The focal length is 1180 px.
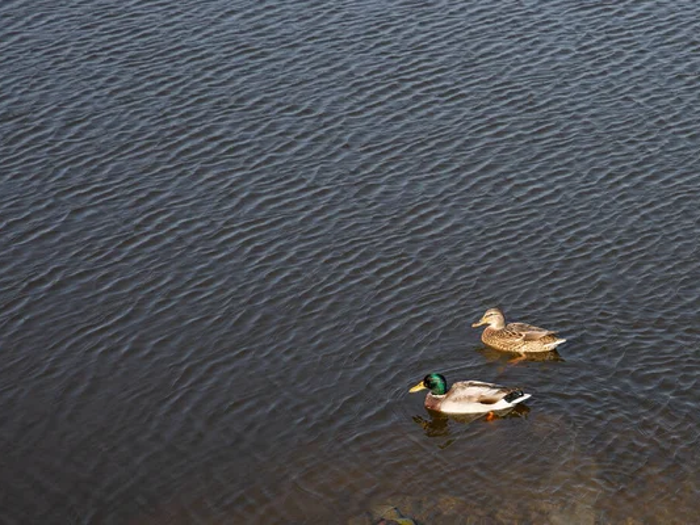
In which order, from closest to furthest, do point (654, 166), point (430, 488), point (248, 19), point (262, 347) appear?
1. point (430, 488)
2. point (262, 347)
3. point (654, 166)
4. point (248, 19)

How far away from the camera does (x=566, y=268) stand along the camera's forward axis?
66.2 ft

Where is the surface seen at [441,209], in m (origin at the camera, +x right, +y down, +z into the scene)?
(1.72, -0.99, 22.06)

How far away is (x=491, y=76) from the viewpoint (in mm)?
26415

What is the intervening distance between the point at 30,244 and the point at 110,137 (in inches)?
160

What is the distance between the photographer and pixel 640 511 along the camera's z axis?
15.2 meters

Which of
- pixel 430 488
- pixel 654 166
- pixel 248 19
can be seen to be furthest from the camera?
pixel 248 19

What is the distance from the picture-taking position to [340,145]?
24208mm

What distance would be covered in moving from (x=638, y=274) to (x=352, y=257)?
4.95 metres

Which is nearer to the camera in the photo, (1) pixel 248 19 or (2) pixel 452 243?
(2) pixel 452 243

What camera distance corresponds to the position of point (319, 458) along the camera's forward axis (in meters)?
16.5

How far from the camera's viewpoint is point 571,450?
16353mm

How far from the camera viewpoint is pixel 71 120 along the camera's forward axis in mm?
25360

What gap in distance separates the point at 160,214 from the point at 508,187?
6638 mm

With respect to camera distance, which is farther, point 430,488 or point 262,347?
point 262,347

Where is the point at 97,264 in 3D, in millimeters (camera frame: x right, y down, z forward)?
(-4455, 35, 20918)

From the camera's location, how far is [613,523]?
15.1m

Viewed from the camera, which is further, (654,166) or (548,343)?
(654,166)

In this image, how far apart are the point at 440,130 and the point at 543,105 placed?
7.91ft

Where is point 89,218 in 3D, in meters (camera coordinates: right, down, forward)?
(-4.88, -0.83, 22.22)

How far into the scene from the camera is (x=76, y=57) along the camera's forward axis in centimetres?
2782

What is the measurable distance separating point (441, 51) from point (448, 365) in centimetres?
1109

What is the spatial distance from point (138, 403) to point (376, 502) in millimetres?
4194
